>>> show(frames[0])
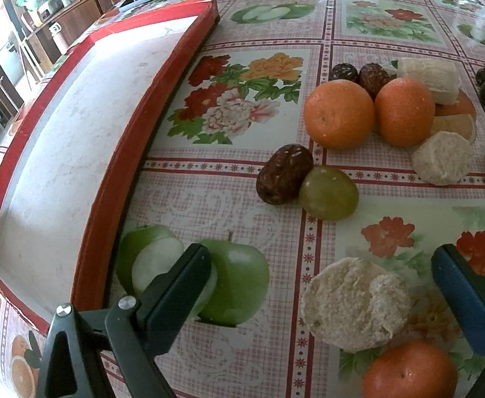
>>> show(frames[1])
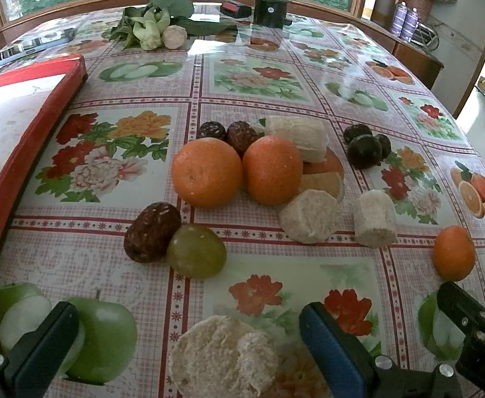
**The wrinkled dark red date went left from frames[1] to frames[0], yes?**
No.

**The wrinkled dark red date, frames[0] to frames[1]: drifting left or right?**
Left.

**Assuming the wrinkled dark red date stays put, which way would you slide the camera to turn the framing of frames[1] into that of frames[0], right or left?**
Left.

